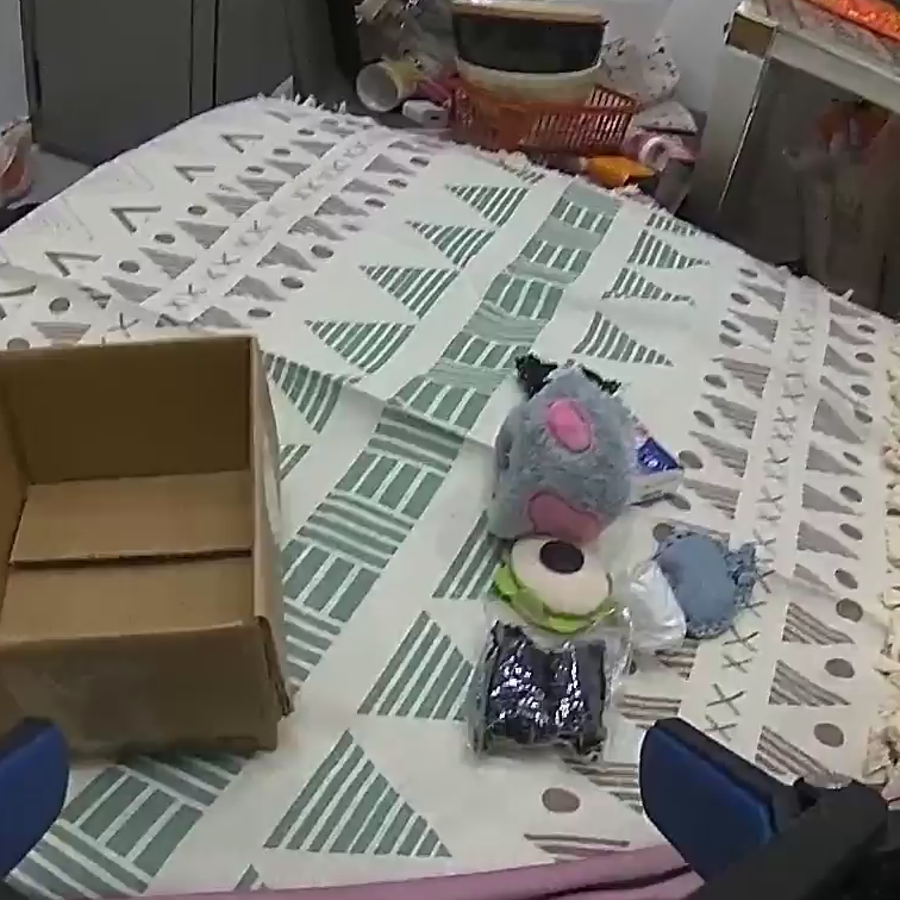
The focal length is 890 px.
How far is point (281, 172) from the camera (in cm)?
76.8
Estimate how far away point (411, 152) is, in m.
0.809
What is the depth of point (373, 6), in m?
0.909
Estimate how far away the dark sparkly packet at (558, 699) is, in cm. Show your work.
Actual size ≈ 6.6 cm
Edge pixels: (471, 685), (607, 707)
Size in the image = √((607 − 471)² + (707 − 685)²) = 138 px
Depth = focal length × actual size / size in the image = 890 × 6.6 / 138 = 42.6 cm
